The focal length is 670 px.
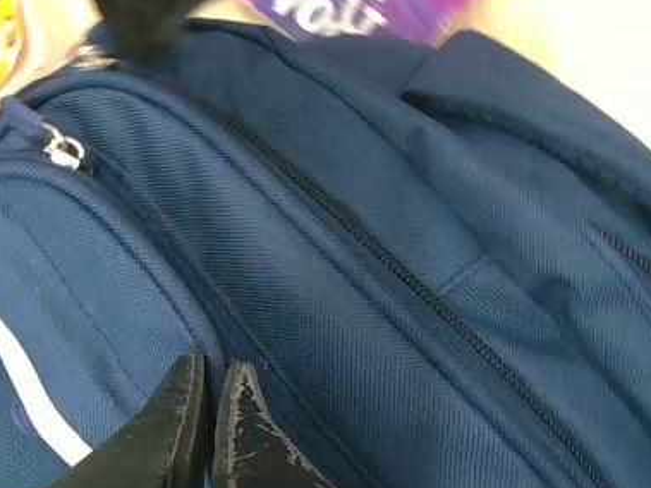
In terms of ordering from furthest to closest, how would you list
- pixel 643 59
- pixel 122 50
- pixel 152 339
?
1. pixel 643 59
2. pixel 122 50
3. pixel 152 339

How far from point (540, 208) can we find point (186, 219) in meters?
0.089

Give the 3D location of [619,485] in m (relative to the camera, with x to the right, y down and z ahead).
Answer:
(0.069, 0.057, 0.163)

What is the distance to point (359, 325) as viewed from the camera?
0.163 metres

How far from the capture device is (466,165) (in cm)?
18.0

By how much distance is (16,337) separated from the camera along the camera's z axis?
0.167m

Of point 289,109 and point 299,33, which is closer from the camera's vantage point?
point 289,109

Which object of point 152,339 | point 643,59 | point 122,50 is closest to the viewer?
point 152,339

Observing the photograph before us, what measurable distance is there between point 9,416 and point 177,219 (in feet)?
0.232

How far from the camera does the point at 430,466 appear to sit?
16.1cm

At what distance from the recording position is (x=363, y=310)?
0.538ft

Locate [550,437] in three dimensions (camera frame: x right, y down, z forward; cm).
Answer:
(5.3, 4.6, 16.3)

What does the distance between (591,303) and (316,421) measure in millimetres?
74

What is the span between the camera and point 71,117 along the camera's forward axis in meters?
0.176

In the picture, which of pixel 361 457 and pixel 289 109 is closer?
pixel 361 457

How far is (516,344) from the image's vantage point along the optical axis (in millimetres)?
171

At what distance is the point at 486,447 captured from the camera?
16.0 cm

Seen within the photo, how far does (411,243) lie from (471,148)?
0.030 metres

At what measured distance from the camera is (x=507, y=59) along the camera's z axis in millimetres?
215

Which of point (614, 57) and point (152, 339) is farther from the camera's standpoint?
point (614, 57)

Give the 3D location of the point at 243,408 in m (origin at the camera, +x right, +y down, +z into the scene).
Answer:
(-0.014, 0.027, 0.108)

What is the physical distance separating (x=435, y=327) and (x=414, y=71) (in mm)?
88

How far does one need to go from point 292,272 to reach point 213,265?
20 mm
